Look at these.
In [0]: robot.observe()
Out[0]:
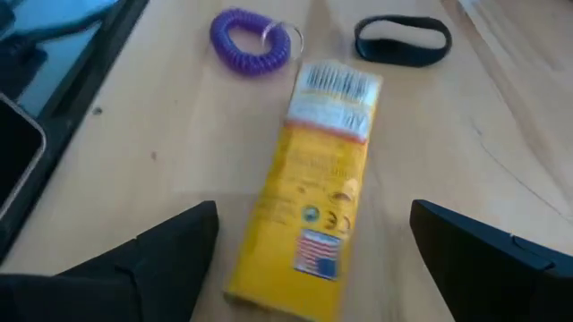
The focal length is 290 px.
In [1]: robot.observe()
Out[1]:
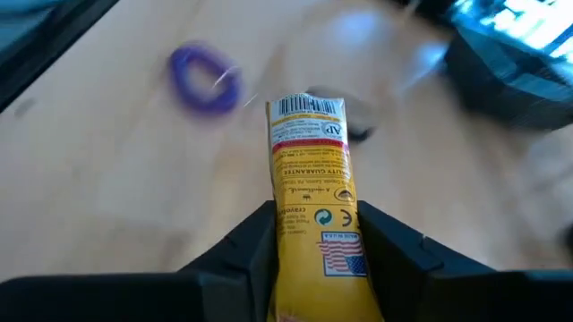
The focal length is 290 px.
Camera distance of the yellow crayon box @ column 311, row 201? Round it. 9 cm
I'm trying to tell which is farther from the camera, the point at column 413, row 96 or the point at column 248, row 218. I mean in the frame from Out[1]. the point at column 413, row 96
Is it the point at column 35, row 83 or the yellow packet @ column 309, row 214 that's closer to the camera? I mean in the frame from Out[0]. the yellow packet @ column 309, row 214
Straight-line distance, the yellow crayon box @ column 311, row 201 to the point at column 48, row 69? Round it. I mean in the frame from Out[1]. 16 cm
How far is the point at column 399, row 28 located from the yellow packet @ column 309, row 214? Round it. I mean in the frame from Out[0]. 16 cm
